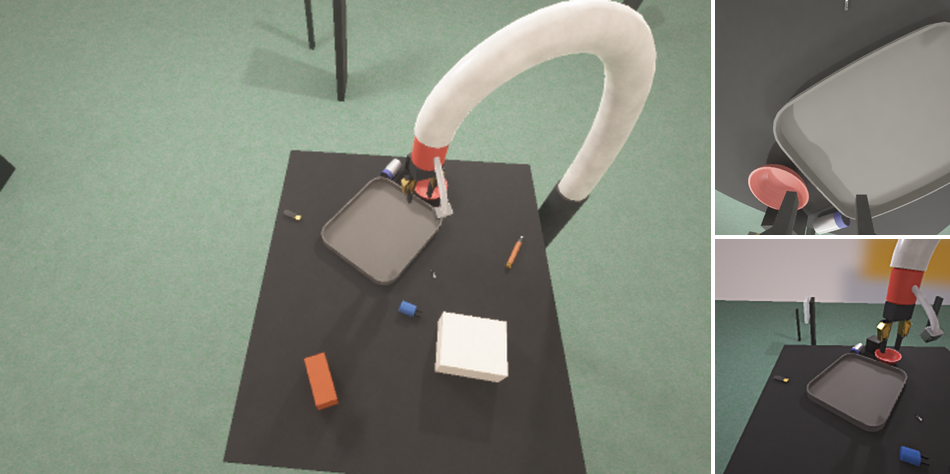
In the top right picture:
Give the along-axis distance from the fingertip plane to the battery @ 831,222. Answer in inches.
The battery @ 831,222: 3.2 inches.

